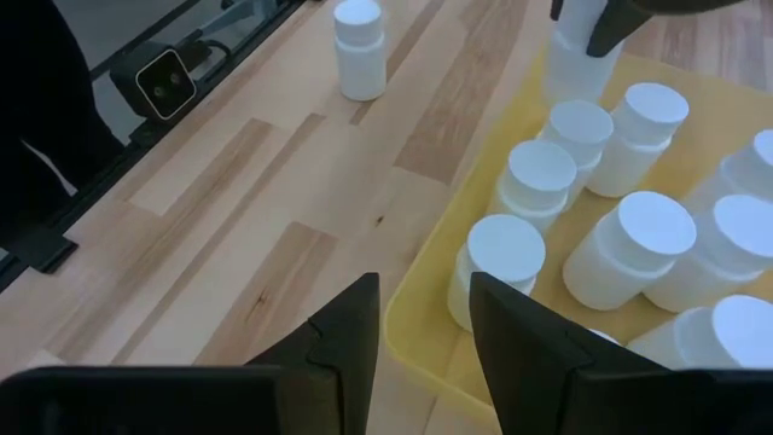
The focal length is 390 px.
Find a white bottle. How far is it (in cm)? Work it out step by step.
Pixel: (360, 50)
Endpoints: (337, 52), (384, 47)
Apparent size = √((384 − 337)² + (52 − 47)²) = 47 px
Physical size ≈ 3.7 cm
Depth = focal length × physical size / apparent size = 390 × 3.7 / 47 = 30.7 cm
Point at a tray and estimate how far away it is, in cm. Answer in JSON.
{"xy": [731, 109], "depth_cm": 26.5}
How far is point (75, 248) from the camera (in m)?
0.263
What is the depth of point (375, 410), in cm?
20.8
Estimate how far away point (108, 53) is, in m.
1.730
